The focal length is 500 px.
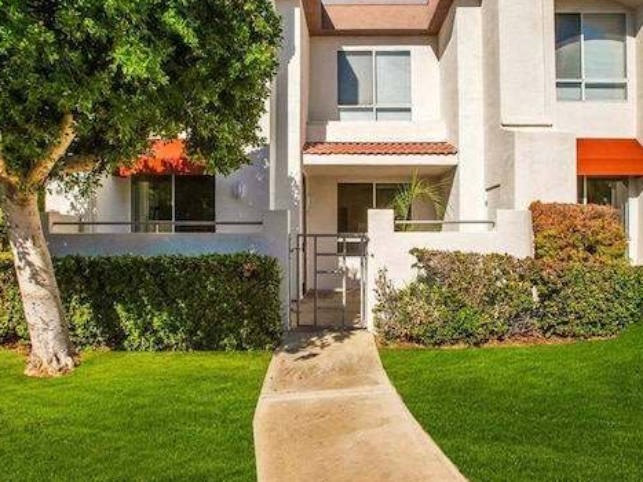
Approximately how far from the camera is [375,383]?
7.72 meters

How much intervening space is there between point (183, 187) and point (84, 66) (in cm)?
829

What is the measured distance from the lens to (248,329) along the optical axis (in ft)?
31.6

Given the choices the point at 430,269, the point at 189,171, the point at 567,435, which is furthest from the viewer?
the point at 189,171

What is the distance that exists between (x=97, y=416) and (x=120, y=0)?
5.09 m

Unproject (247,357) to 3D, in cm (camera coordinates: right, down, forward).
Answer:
(-137, 213, 917)

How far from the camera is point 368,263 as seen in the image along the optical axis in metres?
10.4

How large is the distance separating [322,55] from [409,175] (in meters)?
5.08

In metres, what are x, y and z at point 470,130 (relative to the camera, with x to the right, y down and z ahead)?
(4.46, -3.33, 15.20)

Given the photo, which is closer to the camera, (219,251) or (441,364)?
(441,364)

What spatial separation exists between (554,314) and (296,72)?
9.15 meters

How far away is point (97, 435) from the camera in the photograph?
235 inches

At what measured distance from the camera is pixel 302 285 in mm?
15067

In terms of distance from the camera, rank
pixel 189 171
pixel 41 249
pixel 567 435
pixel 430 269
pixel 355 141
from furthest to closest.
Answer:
1. pixel 355 141
2. pixel 189 171
3. pixel 430 269
4. pixel 41 249
5. pixel 567 435

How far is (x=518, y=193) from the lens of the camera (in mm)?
13033

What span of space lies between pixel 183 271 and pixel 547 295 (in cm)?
705

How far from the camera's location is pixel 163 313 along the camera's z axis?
31.5 feet

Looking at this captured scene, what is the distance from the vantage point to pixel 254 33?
8.09m

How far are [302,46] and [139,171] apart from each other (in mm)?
6089

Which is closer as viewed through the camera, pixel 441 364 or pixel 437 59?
pixel 441 364

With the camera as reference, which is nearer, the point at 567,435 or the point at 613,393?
the point at 567,435

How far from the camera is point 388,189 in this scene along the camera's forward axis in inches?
699

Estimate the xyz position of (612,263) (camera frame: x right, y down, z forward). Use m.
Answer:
(5.94, 0.47, 10.42)
